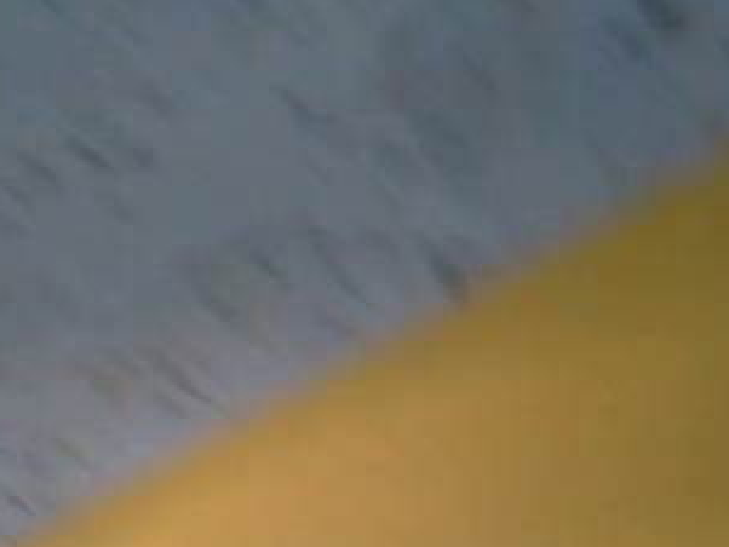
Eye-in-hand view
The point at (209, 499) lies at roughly 10cm from the camera.
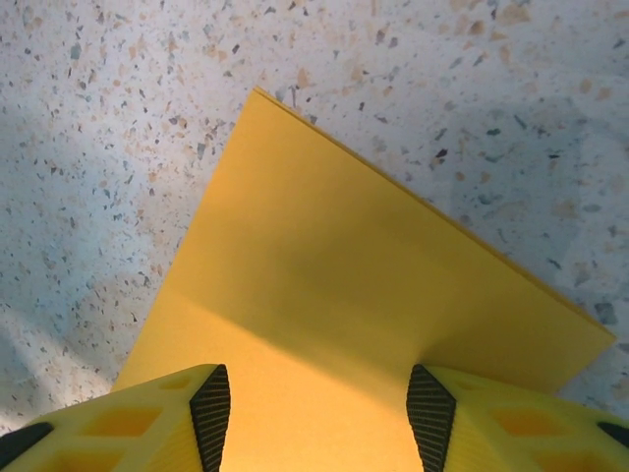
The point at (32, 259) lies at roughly 14cm from the camera.
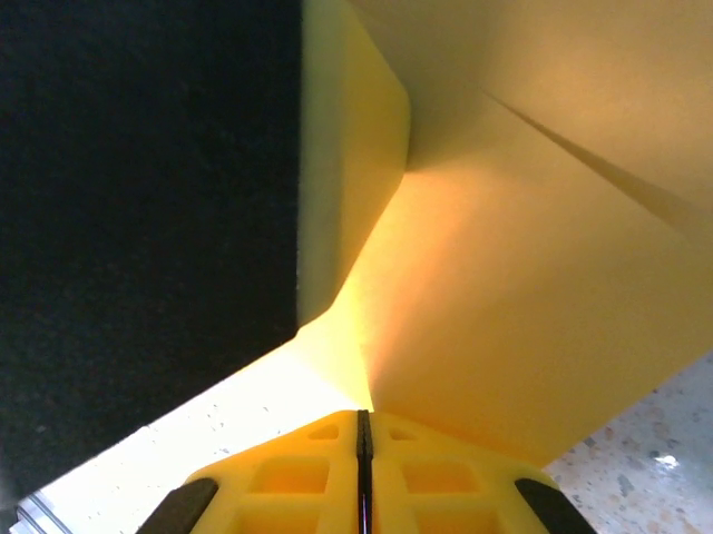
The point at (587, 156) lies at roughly 6cm from the camera.
